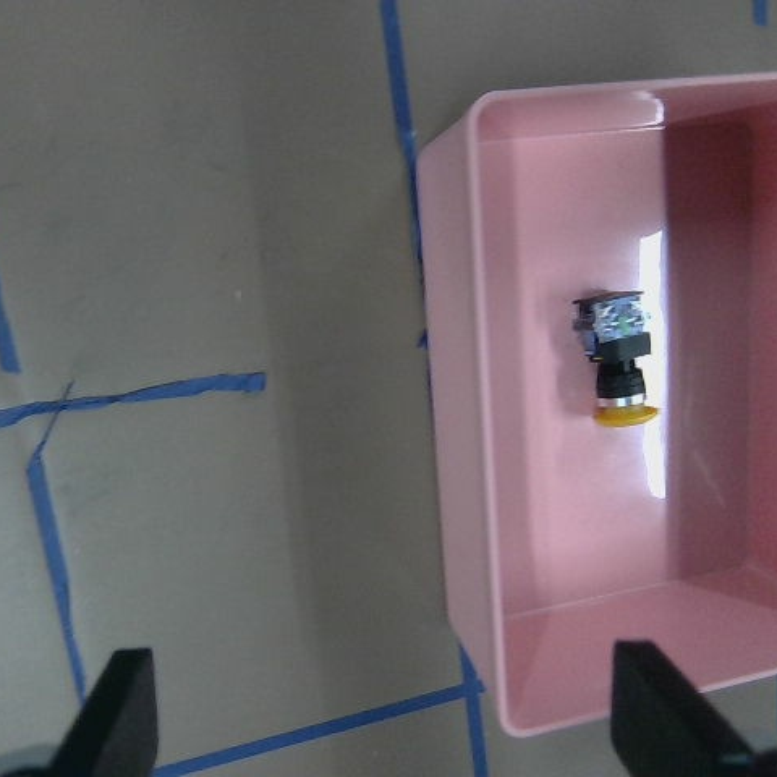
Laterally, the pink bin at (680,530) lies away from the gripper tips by 23 cm to the right.
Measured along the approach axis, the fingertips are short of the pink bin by 34 cm.
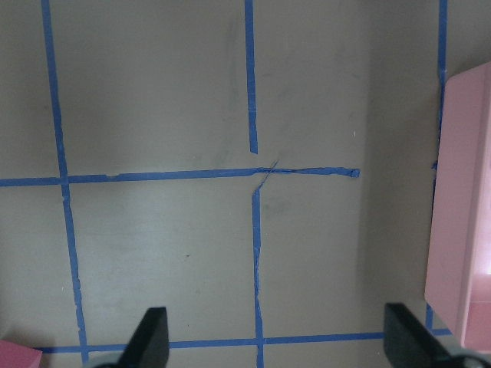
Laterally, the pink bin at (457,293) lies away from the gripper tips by 22 cm to the right.
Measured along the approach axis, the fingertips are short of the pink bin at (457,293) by 23 cm.
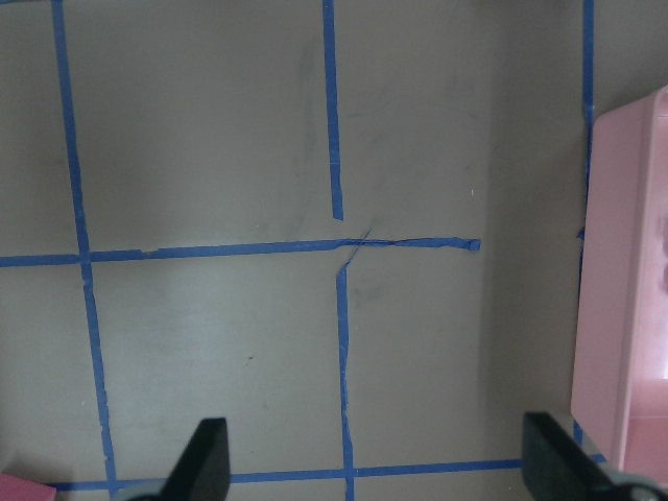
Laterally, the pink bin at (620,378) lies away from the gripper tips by 22 cm to the right.
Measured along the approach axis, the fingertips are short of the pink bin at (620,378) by 23 cm.
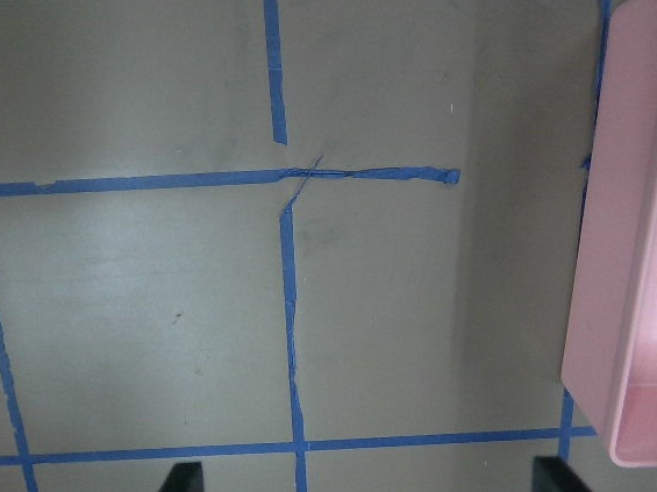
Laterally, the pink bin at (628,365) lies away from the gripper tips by 18 cm to the right.
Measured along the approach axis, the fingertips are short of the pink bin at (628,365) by 19 cm.
